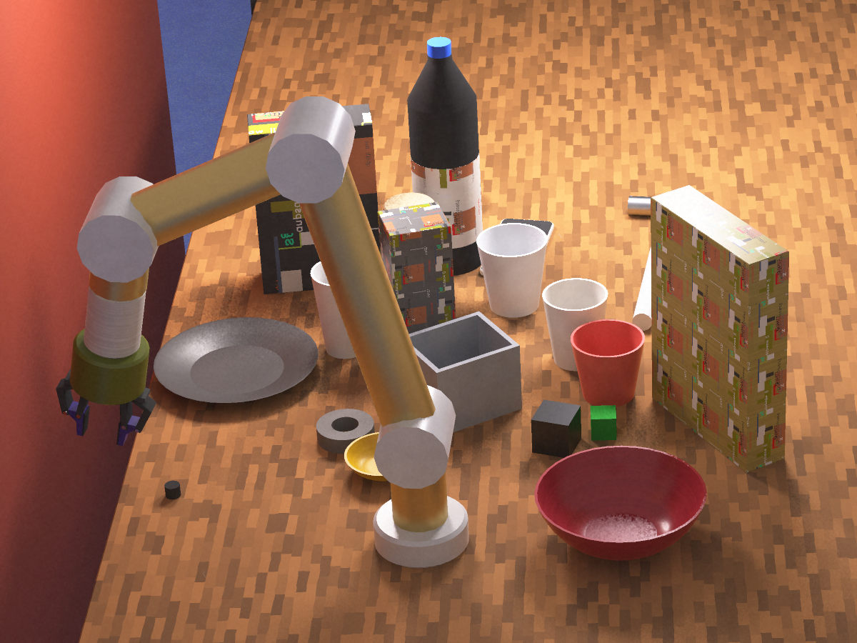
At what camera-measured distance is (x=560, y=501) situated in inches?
113.53

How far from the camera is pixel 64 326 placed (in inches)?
137.39

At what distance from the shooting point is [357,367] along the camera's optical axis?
3202 mm

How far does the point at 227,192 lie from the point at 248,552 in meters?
0.453

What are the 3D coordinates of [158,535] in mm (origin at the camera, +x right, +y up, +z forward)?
(-301, -238, 2913)

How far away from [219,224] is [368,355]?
86.1cm

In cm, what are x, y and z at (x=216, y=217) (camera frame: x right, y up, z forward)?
(-21.5, 10.6, 265.8)

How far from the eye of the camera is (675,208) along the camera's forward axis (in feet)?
9.658

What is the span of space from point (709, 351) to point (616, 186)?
2.190 feet

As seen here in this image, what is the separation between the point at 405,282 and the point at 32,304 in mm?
506

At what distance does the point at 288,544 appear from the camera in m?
2.886

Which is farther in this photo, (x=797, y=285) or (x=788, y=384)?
(x=797, y=285)

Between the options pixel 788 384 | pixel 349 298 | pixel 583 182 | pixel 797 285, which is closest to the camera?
pixel 349 298

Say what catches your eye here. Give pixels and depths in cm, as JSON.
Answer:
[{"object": "plate", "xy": [236, 360], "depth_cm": 322.4}]

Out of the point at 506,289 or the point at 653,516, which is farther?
the point at 506,289

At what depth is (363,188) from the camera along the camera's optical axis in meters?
3.306

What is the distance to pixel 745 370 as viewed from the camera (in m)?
2.895

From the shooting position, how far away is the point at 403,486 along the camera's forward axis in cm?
278.8
